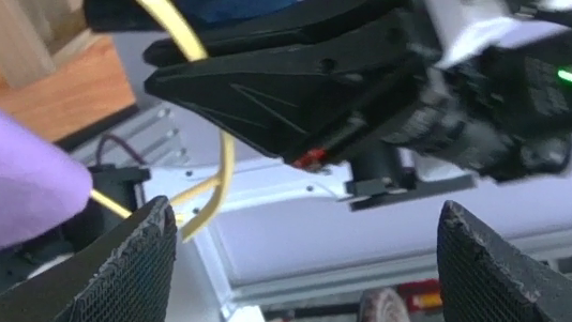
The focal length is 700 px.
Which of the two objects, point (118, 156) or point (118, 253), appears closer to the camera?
point (118, 253)

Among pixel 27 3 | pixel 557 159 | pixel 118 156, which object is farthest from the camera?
pixel 118 156

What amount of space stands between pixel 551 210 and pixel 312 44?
599mm

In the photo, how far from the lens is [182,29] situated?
11.66 inches

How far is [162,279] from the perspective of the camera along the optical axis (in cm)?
13.5

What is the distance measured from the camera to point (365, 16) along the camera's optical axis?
31.6 centimetres

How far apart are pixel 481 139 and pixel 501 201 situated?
19.88 inches

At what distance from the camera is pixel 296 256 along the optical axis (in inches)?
37.83

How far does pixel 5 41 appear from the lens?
2.253 ft

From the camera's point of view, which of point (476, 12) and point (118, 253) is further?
point (476, 12)

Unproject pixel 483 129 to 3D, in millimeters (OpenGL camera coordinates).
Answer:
(103, 16, -359)

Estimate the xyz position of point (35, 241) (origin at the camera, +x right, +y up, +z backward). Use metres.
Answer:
(-0.234, -0.075, -0.664)

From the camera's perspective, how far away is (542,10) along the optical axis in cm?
31.6

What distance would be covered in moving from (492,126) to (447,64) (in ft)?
0.20

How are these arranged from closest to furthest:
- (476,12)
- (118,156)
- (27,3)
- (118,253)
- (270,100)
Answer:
(118,253) < (476,12) < (270,100) < (27,3) < (118,156)

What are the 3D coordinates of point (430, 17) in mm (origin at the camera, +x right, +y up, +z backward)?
(65, 65, -309)

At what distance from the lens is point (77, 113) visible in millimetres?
799

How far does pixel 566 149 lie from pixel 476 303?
293 mm

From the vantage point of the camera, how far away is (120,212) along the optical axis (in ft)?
1.97

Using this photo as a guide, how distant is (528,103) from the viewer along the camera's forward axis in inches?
13.38

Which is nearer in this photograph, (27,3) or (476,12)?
(476,12)

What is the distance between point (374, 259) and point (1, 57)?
51.8 centimetres

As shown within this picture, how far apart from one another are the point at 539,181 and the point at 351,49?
0.58m
